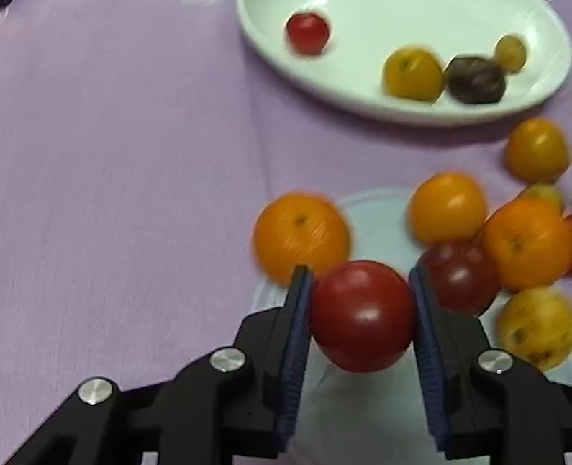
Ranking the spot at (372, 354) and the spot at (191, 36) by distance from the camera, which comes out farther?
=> the spot at (191, 36)
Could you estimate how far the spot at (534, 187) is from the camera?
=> 204 mm
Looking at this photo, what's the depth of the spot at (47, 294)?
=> 206 mm
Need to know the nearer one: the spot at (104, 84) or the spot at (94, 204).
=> the spot at (94, 204)
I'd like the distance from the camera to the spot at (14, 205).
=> 233 mm
